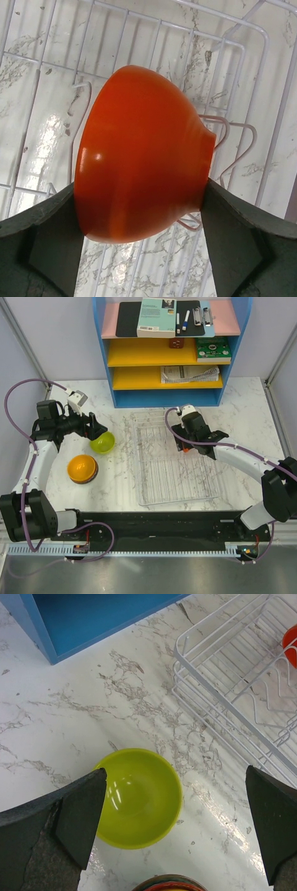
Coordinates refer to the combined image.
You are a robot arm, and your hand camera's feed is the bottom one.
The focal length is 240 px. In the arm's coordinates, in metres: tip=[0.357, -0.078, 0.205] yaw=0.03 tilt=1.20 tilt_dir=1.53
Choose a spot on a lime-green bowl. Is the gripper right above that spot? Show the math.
Lime-green bowl: pixel (138, 799)
Where the gripper would land: (152, 798)
Gap right in the image ≈ -0.018 m
Gap up in the image ≈ 0.000 m
Image right, in the arm's axes = (cos(yaw), sin(yaw)) = (cos(0.03), sin(0.03)) = (1.000, 0.030)
Image up, in the arm's axes = (-sin(yaw), cos(yaw)) = (-0.030, 1.000)
Move = gap right × image right + gap up × image up = -0.018 × (1.000, 0.030) + 0.000 × (-0.030, 1.000) = (-0.018, -0.001) m
New position = tip + move = (0.357, -0.078) + (-0.018, -0.001) = (0.339, -0.079) m
Length of the move = √((-0.018)² + (-0.001)²) = 0.018 m
Lined up (within 0.02 m)? 0.018 < 0.02, so yes
